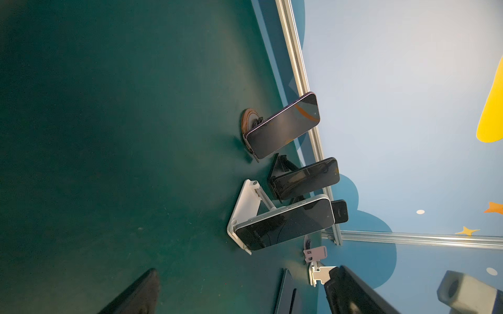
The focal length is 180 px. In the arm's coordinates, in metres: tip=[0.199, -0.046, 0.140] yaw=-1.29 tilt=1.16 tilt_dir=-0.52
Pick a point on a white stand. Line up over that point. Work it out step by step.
White stand: pixel (242, 206)
Spot straight below the gripper: (128, 244)
Gap right in the picture ≈ 0.169 m
Gap up in the picture ≈ 0.033 m
Picture right, in the arm's axes = (cos(yaw), sin(yaw)) = (cos(-1.29), sin(-1.29)) = (0.277, -0.961)
Picture up, in the arm's axes = (-sin(yaw), cos(yaw)) = (0.961, 0.277)
Move = gap right · picture right + gap up · picture up = 0.169 · (0.277, -0.961) + 0.033 · (0.961, 0.277) = (0.079, -0.153) m
Goal = tip + move = (0.199, -0.046) + (0.079, -0.153) = (0.278, -0.199) m
Length of the move = √(0.079² + (-0.153)²) = 0.172 m
Lined up before the move (within 0.02 m)? 0.172 ≥ 0.02, so no
